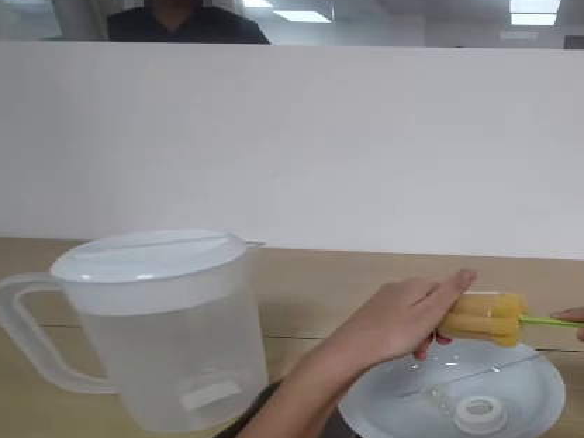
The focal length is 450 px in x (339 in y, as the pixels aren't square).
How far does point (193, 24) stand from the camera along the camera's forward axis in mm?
1661

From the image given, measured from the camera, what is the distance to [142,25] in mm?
1729

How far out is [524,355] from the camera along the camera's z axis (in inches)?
15.10

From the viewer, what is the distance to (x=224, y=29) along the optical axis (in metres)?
1.685

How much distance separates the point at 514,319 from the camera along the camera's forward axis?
0.265m

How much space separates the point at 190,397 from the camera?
50.0cm

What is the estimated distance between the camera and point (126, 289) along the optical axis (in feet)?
1.400

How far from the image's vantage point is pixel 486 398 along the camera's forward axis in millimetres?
370

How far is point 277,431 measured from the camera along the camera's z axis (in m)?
0.250
